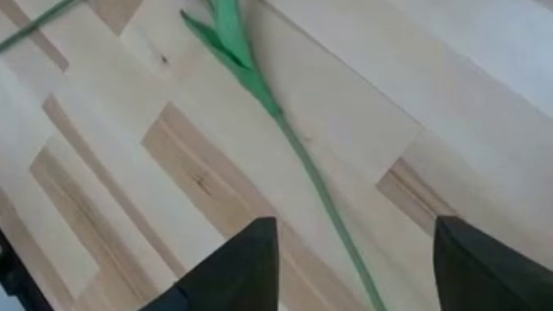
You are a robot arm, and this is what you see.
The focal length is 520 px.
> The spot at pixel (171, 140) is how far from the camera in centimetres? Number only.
36.8
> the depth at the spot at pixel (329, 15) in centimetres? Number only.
32.1
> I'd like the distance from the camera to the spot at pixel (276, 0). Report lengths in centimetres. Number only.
34.0
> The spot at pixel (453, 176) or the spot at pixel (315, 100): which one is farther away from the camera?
spot at pixel (315, 100)
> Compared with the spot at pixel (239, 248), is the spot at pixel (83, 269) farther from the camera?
yes
